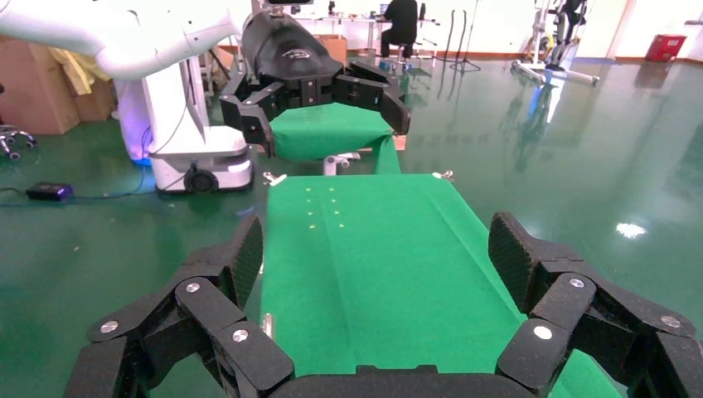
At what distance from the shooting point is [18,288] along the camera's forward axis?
1.432 metres

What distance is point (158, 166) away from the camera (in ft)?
6.269

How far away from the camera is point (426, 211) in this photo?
0.983 metres

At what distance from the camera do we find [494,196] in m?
2.182

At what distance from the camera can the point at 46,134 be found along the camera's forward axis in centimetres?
265.8

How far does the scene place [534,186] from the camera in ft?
7.508

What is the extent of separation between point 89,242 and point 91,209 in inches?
12.27

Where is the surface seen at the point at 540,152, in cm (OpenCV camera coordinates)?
(138.1, -37.2, 267.0)

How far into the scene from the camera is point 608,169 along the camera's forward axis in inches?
96.93

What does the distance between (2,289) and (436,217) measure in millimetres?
1716

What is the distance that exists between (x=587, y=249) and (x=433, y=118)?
71.35 inches

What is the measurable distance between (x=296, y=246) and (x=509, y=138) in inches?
100.19

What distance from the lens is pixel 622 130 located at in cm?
301.5

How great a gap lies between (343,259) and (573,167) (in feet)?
7.505

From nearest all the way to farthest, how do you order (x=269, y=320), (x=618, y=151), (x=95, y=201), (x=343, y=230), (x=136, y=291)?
(x=269, y=320) → (x=343, y=230) → (x=136, y=291) → (x=95, y=201) → (x=618, y=151)

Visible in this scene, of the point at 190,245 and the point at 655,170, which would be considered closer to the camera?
the point at 190,245

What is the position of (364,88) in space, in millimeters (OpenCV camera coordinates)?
(9, -96, 303)

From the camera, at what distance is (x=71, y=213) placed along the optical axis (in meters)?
1.859

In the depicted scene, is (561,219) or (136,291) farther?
(561,219)

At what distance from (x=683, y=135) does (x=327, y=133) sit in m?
3.170

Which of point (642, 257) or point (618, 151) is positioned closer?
point (642, 257)

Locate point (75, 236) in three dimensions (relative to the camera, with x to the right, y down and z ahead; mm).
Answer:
(-1326, 161, 1708)

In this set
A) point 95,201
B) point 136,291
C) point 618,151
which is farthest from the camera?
point 618,151
